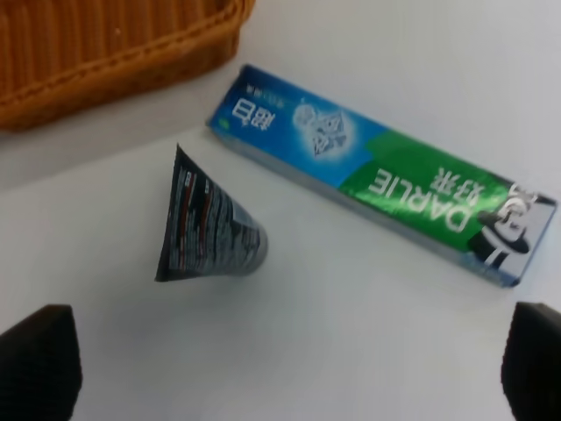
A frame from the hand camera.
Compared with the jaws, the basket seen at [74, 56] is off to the left.
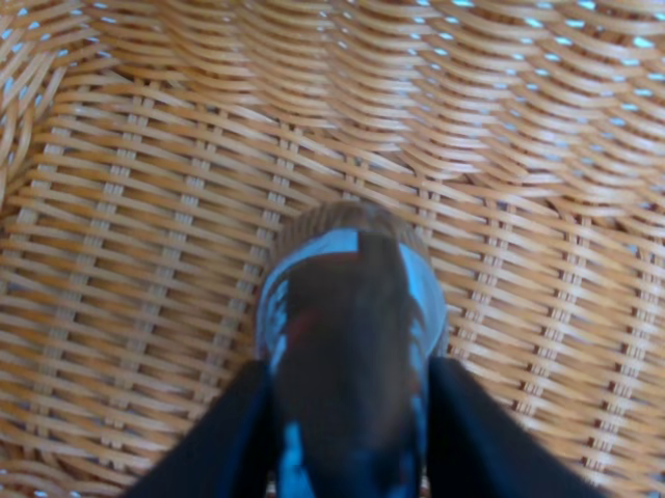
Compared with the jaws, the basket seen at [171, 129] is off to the left.
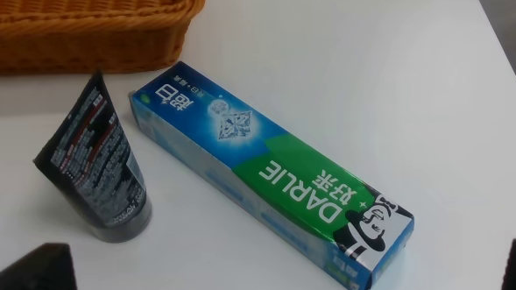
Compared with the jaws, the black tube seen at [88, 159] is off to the left.
